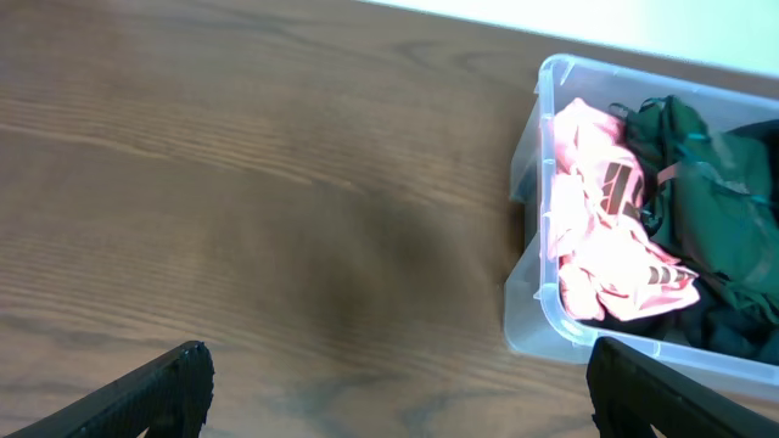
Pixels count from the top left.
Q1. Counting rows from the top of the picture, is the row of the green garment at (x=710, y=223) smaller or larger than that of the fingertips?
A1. smaller

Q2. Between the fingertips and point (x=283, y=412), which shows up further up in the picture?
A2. the fingertips

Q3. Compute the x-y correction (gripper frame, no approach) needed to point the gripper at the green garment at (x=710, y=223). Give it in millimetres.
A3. right: 229; down: 54

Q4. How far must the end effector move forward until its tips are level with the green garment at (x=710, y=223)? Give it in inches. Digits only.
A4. 7.1

